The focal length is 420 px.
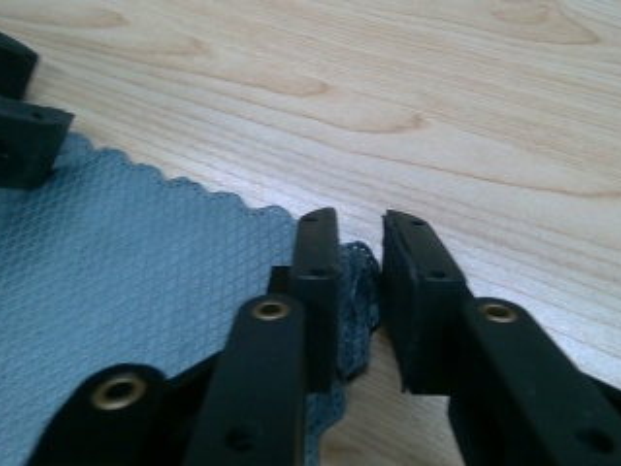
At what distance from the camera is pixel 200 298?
0.318 feet

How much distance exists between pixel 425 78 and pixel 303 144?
4.9cm

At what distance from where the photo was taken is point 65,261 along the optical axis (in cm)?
10.2

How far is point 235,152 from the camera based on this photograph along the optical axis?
0.13 m

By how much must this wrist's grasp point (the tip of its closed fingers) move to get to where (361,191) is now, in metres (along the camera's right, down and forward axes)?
(0.002, -0.019, 0.012)

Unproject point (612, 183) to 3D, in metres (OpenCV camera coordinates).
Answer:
(0.090, -0.015, 0.121)

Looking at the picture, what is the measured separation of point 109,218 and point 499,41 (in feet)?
0.46

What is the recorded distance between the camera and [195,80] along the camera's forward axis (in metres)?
0.15

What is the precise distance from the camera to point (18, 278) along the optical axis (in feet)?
0.33

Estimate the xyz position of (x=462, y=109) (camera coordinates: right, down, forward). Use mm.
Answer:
(50, -40, 136)

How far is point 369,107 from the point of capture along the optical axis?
0.451 ft

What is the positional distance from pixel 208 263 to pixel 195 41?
0.313 ft

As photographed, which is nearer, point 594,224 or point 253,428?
point 253,428

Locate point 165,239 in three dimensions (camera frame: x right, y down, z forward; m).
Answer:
(-0.035, 0.002, 0.104)

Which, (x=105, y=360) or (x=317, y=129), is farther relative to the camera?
(x=317, y=129)

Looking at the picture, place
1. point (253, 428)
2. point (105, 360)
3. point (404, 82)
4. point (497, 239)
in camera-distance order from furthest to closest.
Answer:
point (404, 82) > point (497, 239) > point (105, 360) > point (253, 428)

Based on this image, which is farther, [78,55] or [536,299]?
[78,55]

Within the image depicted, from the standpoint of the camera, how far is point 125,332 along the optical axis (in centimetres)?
9.4

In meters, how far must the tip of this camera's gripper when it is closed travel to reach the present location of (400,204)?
0.02

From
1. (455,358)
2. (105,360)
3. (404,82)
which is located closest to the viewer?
(455,358)

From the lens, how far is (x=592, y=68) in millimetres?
141

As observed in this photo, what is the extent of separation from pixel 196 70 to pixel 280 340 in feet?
0.39

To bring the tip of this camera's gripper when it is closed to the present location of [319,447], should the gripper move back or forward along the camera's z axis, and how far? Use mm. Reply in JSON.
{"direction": "back", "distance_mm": 17}

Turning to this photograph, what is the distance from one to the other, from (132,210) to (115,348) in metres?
0.03

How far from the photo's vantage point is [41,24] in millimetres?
162

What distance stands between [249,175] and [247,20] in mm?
69

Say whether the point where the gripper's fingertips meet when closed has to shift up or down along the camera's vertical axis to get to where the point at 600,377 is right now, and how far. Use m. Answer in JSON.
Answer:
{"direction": "down", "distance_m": 0.028}
